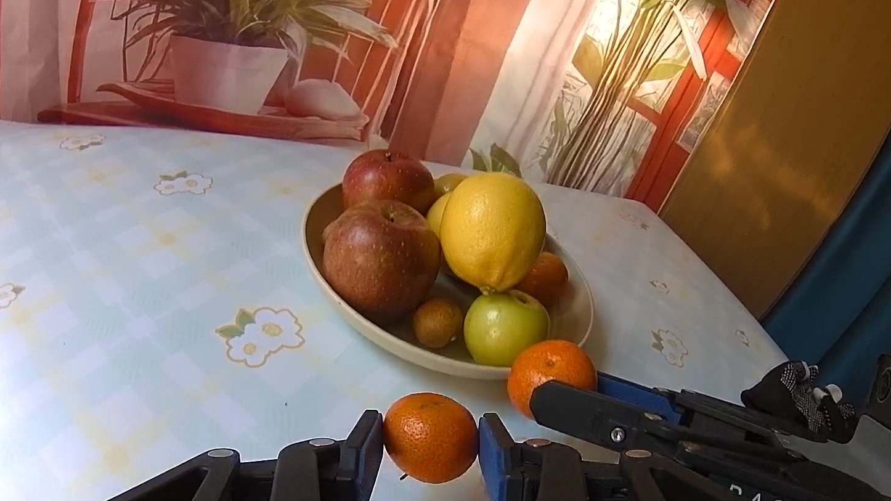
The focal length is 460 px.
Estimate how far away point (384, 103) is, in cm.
52.2
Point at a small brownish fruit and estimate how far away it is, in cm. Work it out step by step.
Location: (439, 323)
Opposite edges: (424, 302), (449, 342)
Apparent size = √((449 − 424)² + (342 − 302)²) = 47 px
Actual size ≈ 2.6 cm
Distance from the camera = focal length × actual size / apparent size = 460 × 2.6 / 47 = 25.4 cm
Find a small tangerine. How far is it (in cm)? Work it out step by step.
Location: (431, 437)
Opposite edges: (430, 392), (430, 484)
Apparent size = 484 − 392 = 92 px
Actual size ≈ 2.9 cm
Distance from the camera = focal length × actual size / apparent size = 460 × 2.9 / 92 = 14.5 cm
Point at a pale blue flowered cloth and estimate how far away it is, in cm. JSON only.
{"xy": [129, 278], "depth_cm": 22.3}
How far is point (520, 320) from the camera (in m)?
0.23
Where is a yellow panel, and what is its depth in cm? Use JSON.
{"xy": [795, 130], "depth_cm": 54.8}
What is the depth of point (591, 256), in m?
0.42
